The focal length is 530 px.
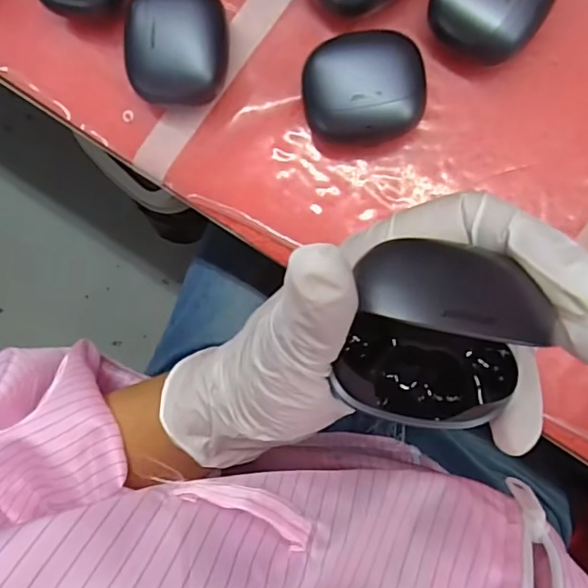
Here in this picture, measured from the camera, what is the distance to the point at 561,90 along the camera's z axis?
0.258 m

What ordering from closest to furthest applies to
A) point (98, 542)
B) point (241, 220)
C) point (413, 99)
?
1. point (98, 542)
2. point (413, 99)
3. point (241, 220)

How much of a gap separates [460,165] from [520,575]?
0.594 feet

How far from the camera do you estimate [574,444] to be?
264 mm

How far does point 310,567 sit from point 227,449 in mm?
76

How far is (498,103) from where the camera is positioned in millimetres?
261

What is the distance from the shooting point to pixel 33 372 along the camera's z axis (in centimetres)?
24.9

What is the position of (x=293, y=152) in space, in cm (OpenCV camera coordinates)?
(0.0, -7.3, 27.2)

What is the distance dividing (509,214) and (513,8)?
0.450 ft

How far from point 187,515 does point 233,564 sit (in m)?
0.018

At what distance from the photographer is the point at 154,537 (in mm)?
139

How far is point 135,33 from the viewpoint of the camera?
0.816ft

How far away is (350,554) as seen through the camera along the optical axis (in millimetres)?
165

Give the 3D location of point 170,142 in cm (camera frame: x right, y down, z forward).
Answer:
(-6.6, -8.1, 28.1)

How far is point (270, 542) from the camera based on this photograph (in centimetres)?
15.9

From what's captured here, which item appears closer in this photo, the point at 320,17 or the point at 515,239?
the point at 515,239

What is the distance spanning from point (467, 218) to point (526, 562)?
4.54 inches

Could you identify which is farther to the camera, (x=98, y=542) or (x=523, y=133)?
(x=523, y=133)

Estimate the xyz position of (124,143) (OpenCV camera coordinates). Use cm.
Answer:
(-9.0, -8.1, 28.3)

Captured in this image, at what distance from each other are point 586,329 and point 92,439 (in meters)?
0.183

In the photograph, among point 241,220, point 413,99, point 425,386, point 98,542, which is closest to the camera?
point 98,542

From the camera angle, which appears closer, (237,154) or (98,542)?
(98,542)

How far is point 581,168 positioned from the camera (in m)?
0.257
